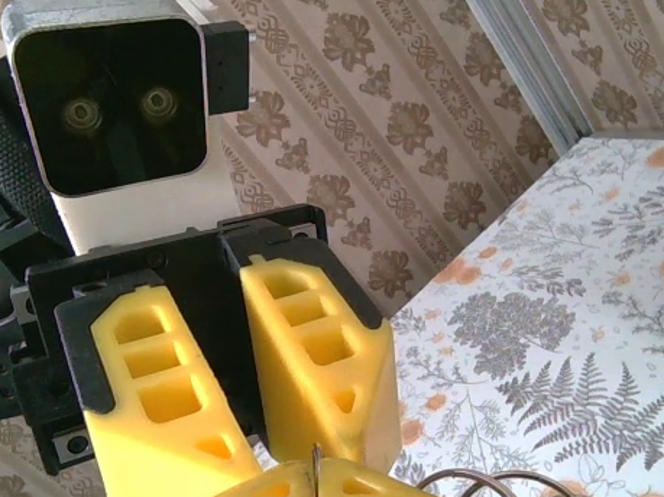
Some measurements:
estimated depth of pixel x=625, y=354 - 46.0 cm
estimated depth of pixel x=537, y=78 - 77.5 cm
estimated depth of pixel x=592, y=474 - 40.0 cm
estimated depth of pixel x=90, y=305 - 13.0 cm
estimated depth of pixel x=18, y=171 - 19.5 cm
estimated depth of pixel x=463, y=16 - 74.5 cm
